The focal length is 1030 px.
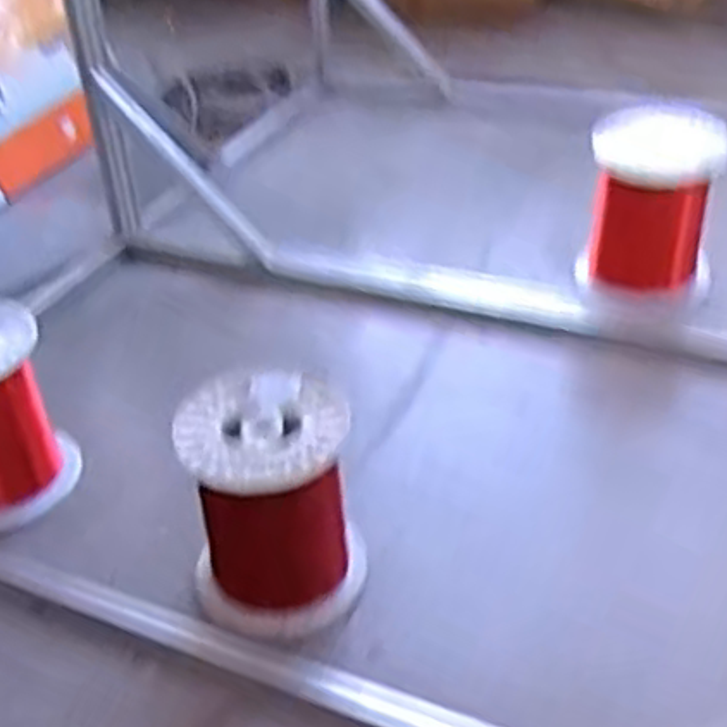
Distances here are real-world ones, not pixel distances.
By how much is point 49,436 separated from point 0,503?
111mm

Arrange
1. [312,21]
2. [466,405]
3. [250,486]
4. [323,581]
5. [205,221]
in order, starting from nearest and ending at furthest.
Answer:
[250,486] → [323,581] → [466,405] → [205,221] → [312,21]

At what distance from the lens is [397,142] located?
2.276m

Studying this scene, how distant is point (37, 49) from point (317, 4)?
2.158ft

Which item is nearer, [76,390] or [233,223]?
[76,390]

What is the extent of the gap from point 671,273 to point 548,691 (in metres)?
0.778

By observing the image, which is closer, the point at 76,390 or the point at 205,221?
the point at 76,390

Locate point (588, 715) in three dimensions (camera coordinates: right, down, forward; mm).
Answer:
(245, 384, 1107)

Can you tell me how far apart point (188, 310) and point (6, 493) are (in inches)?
19.82

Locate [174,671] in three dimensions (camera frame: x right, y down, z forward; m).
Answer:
(-0.216, 0.353, 1.139)

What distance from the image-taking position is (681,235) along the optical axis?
65.32 inches

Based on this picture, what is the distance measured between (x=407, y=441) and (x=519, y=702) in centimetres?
45.0

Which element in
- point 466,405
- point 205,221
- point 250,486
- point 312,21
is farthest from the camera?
point 312,21

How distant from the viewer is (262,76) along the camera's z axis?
2466 mm

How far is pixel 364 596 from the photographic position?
1230mm

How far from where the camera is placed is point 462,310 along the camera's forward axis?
1.696 meters

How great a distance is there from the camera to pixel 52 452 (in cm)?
136.3

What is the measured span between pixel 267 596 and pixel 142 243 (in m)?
0.934

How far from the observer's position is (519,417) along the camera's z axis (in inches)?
60.62

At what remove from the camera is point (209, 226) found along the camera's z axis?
74.66 inches

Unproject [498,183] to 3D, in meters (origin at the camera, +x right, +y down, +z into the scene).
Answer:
(0.268, -0.355, 2.182)

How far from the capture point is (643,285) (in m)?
1.685

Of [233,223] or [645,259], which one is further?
[233,223]
